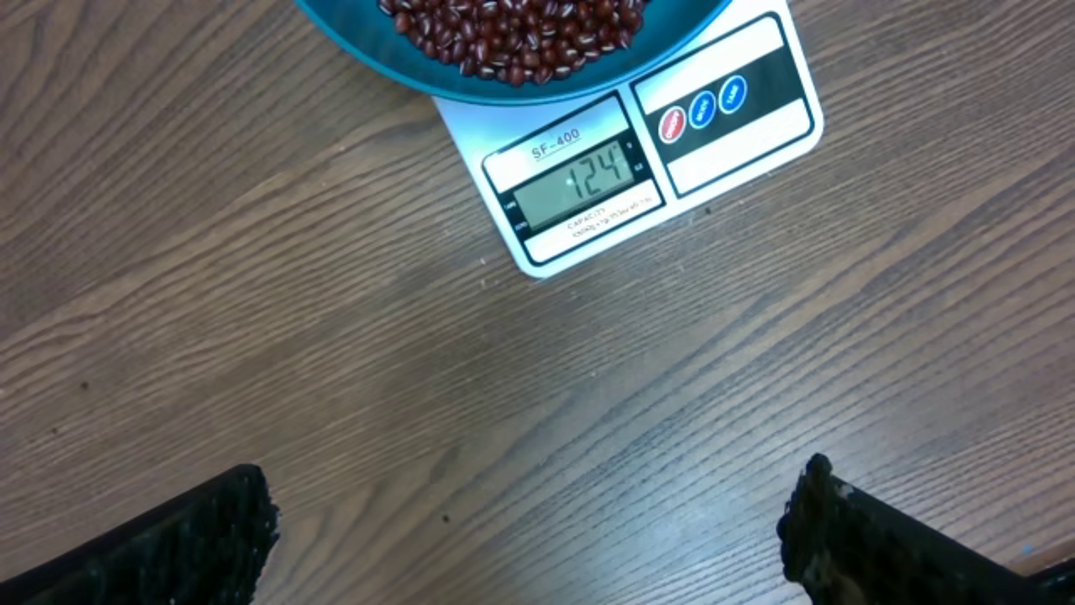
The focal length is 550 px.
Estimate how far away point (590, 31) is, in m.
0.206
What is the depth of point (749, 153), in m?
0.246
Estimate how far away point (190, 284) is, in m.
0.282
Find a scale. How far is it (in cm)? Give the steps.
Location: (595, 165)
Opposite edges: (481, 191), (811, 81)
Apparent size = sqrt((811 - 481)^2 + (191 - 81)^2) = 348 px
Actual size: about 15.4 cm
Depth = focal length * actual size / apparent size = 550 * 15.4 / 348 = 24.3 cm
